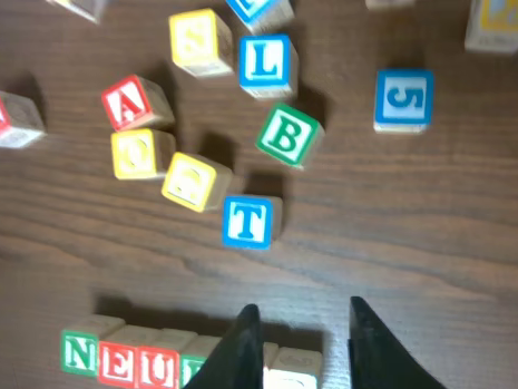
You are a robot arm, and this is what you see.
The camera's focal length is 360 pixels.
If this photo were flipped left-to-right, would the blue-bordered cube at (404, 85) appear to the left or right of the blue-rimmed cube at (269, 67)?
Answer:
Left.
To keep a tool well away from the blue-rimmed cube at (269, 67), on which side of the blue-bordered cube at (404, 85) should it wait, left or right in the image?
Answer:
Right.
